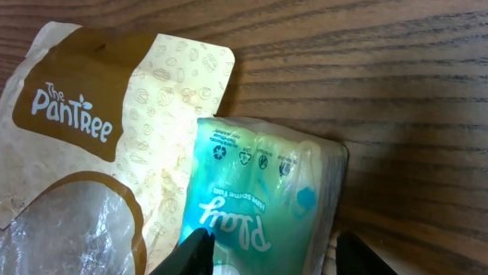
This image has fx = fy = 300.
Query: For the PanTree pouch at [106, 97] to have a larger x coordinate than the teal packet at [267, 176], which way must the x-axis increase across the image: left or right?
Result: Left.
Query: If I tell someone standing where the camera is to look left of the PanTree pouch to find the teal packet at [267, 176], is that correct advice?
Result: No.
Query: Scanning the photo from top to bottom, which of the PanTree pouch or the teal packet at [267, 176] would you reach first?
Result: The PanTree pouch.
